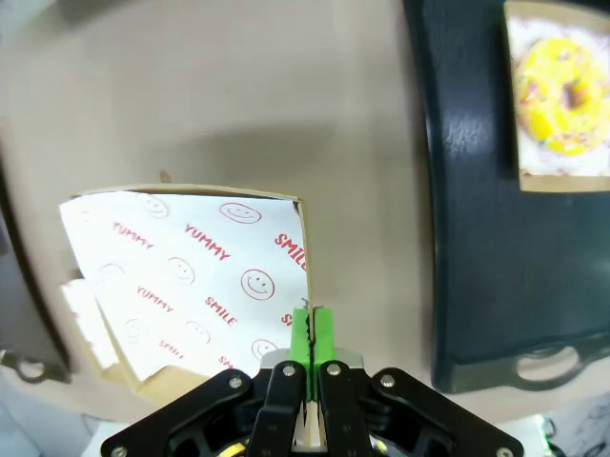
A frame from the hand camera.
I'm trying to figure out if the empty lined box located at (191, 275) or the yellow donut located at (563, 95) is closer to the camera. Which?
The empty lined box.
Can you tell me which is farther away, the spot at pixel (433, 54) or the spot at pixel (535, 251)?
The spot at pixel (535, 251).
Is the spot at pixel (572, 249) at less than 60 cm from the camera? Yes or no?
Yes.
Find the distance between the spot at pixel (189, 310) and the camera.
16.2 cm.
